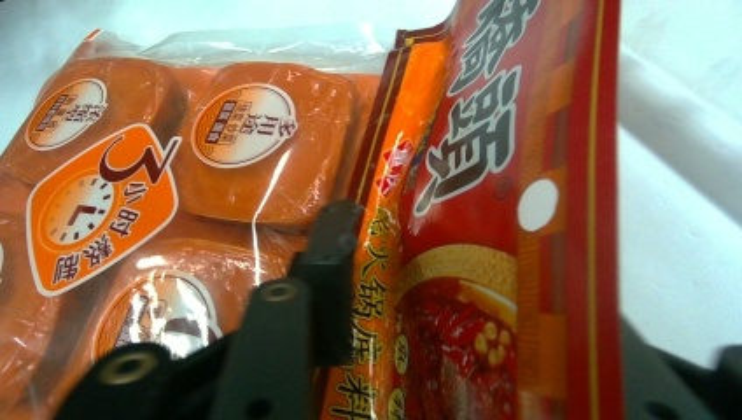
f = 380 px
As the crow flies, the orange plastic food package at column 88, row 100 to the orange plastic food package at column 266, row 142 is eight centimetres.
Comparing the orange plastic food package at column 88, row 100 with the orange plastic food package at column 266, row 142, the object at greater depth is the orange plastic food package at column 88, row 100.
